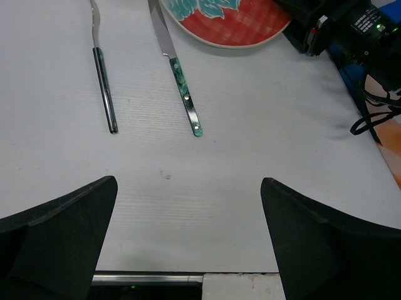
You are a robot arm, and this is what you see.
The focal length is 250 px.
Forward gap along the gripper's axis between gripper tips and the knife at (182,87)? Reply in plain English.
Projected onto the approach axis, the distance from the fingertips to the knife at (182,87) comes to 206 millimetres.
how much distance between gripper fingers and the fork at (103,87)
Reply in plain English.
The Euclidean distance from the gripper fingertips to the fork at (103,87) is 233 millimetres.
Sideways move to line up with the knife at (182,87), please. Reply in plain English.
The side offset from the fingertips to the knife at (182,87) works out to 17 millimetres left.
